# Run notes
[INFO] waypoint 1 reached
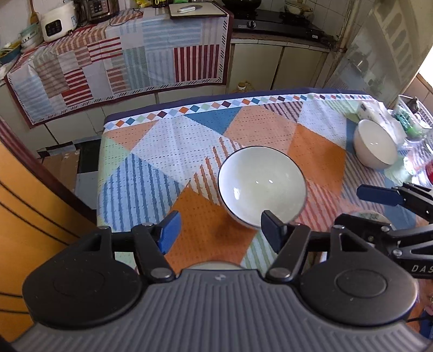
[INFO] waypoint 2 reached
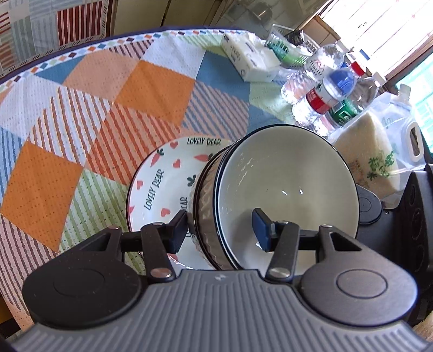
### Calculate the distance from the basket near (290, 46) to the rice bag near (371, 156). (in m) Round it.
0.30

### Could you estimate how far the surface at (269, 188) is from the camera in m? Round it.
0.17

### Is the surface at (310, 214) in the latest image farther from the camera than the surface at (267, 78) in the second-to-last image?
no

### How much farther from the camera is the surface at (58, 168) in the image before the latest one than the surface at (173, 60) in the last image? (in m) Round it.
0.75

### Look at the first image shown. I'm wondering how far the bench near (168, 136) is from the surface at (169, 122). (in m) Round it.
0.03

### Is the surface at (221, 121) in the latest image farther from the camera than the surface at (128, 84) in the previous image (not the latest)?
no

